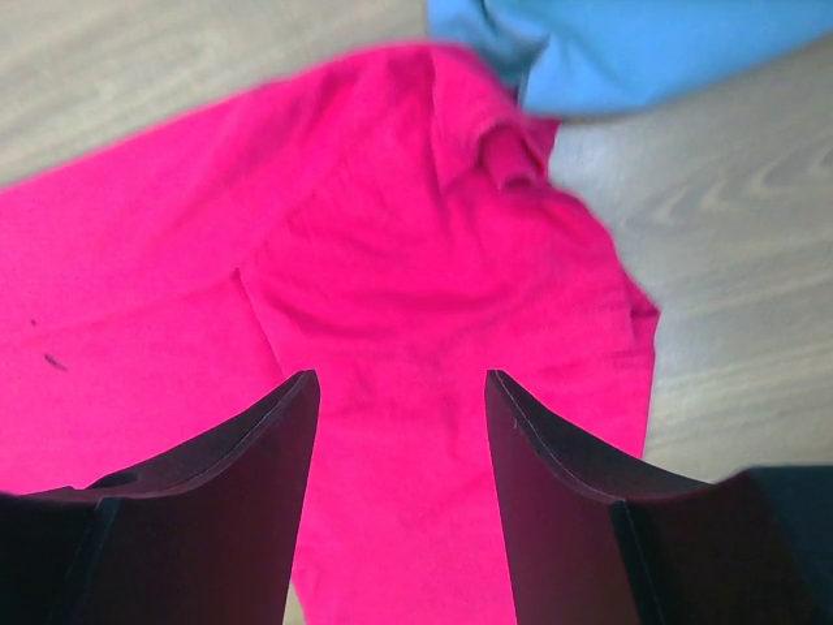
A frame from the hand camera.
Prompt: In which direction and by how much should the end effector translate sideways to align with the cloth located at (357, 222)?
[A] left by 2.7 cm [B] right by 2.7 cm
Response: A

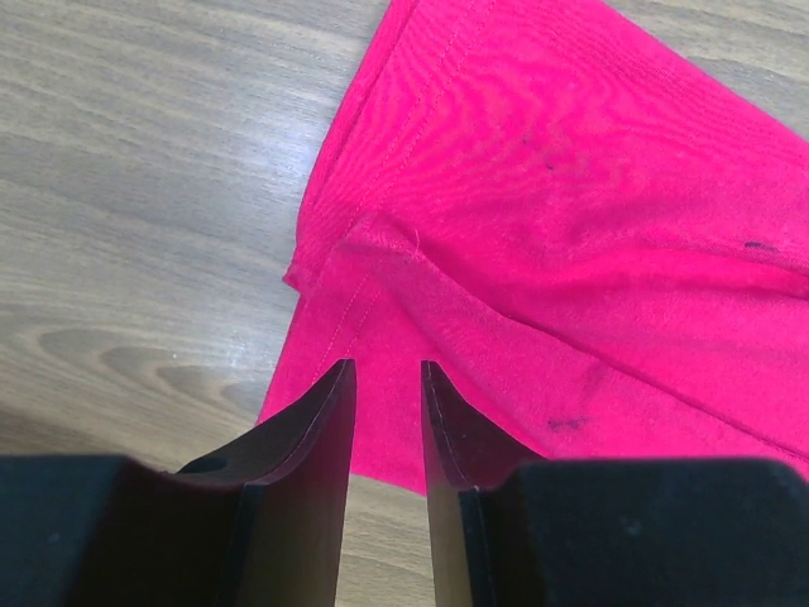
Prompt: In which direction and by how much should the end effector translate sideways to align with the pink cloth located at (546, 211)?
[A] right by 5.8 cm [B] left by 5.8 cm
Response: A

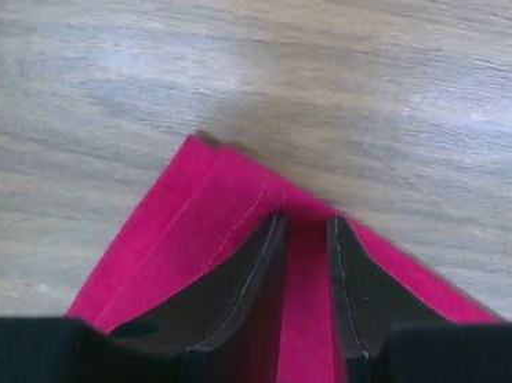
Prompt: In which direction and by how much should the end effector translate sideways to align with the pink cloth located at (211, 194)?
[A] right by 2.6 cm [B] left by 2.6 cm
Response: B

